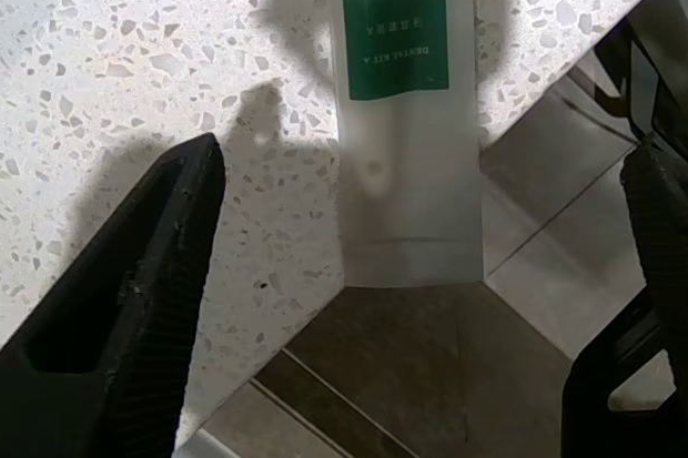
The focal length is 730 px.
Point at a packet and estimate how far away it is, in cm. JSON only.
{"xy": [401, 47], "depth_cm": 18.7}
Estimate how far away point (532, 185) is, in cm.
108.3
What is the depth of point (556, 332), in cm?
118.2
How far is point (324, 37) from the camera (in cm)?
19.7
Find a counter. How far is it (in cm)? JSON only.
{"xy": [21, 69], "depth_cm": 20.5}
